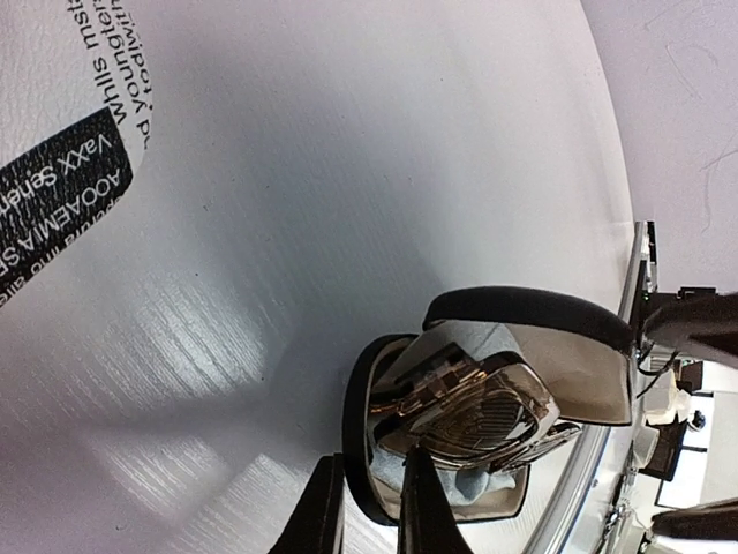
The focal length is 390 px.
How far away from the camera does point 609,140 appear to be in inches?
16.45

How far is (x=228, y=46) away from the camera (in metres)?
0.092

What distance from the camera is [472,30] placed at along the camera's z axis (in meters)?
0.180

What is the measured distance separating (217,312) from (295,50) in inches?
3.18

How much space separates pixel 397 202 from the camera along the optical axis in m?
0.138

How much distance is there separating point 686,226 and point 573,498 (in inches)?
19.73

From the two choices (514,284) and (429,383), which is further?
(514,284)

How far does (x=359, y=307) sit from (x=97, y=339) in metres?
0.078

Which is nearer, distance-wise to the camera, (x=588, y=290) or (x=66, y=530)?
(x=66, y=530)

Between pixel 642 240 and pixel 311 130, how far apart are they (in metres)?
0.689

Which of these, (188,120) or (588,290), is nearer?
(188,120)

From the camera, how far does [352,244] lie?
123mm

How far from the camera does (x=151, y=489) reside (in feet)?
0.258

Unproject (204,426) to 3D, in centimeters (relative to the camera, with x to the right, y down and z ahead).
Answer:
(-3.9, 4.0, 9.0)

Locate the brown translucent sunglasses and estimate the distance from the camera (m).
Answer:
(461, 417), 0.105 m

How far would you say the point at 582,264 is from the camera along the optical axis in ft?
0.996

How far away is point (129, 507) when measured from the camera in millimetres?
74

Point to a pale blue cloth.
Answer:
(468, 484)

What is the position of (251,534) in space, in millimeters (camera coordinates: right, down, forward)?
(-32, 79, 97)
